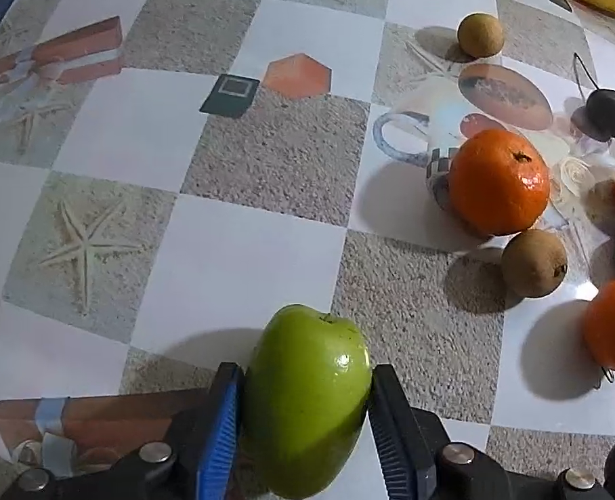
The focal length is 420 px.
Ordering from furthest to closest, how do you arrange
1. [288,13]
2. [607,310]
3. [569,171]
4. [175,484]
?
[288,13] → [569,171] → [607,310] → [175,484]

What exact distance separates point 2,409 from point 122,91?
0.15 metres

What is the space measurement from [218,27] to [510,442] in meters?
0.23

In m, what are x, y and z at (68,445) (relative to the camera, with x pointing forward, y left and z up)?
(0.122, 0.087, -0.071)

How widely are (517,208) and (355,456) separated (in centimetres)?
10.2

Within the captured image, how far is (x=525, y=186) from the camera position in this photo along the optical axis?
0.13 m

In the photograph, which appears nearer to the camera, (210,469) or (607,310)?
(210,469)

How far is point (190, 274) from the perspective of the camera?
5.79 inches

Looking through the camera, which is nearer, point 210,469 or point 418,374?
point 210,469

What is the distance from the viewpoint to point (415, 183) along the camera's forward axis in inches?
6.43

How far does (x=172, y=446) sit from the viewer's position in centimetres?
8.0

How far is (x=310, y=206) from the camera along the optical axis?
158 mm

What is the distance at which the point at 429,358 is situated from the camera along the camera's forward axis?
14.0 cm

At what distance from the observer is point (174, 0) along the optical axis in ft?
0.64

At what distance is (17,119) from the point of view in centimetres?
17.0

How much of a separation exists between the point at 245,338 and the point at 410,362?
0.06 m

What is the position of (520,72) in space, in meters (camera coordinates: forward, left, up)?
(0.190, -0.115, 0.097)

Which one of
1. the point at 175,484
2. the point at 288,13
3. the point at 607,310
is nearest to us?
the point at 175,484

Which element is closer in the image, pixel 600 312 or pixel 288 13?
pixel 600 312

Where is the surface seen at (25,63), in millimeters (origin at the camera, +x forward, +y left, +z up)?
(183, 163, 111)

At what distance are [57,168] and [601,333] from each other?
9.28 inches

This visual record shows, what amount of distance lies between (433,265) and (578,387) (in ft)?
0.27

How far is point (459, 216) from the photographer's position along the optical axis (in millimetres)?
159
